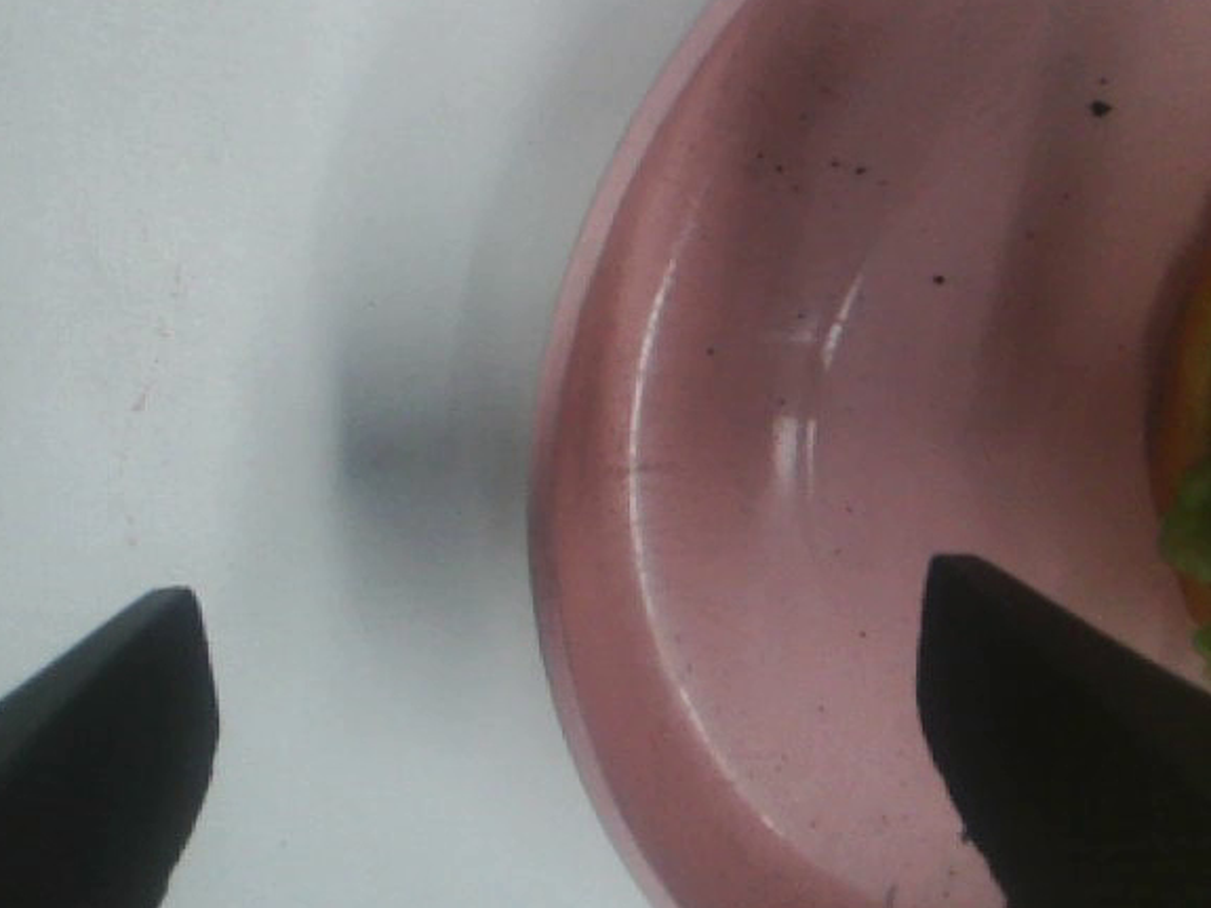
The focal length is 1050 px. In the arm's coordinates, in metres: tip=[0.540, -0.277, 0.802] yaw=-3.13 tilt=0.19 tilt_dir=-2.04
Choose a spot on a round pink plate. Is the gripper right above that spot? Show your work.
Round pink plate: pixel (898, 215)
Going straight down, the gripper lands at: (530, 584)
Offset right in the picture ≈ 0.050 m
Offset up in the picture ≈ 0.048 m
Picture right, in the arm's axes = (cos(yaw), sin(yaw)) = (cos(-3.13), sin(-3.13)) = (-1.000, -0.012)
Picture up, in the arm's axes = (-sin(yaw), cos(yaw)) = (0.012, -1.000)
Move = offset right × picture right + offset up × picture up = 0.050 × (-1.000, -0.012) + 0.048 × (0.012, -1.000) = (-0.049, -0.049) m
Goal = tip + move = (0.540, -0.277) + (-0.049, -0.049) = (0.491, -0.326) m
Length of the move = √((-0.049)² + (-0.049)²) = 0.069 m
Lined up (within 0.02 m)? 0.069 ≥ 0.02, so no
